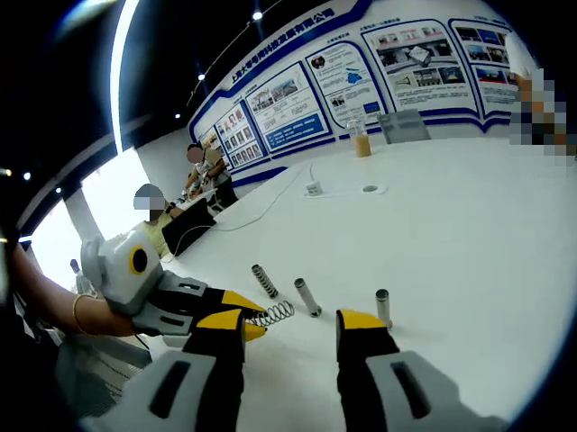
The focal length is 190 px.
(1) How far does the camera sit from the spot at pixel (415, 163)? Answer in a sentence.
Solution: It's 0.50 metres away.
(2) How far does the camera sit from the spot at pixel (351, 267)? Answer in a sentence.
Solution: It's 0.26 metres away.
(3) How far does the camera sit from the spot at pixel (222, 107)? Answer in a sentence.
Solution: It's 2.92 metres away.
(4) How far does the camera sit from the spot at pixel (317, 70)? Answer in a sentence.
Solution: It's 1.69 metres away.
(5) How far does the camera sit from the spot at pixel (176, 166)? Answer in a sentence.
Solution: It's 3.95 metres away.
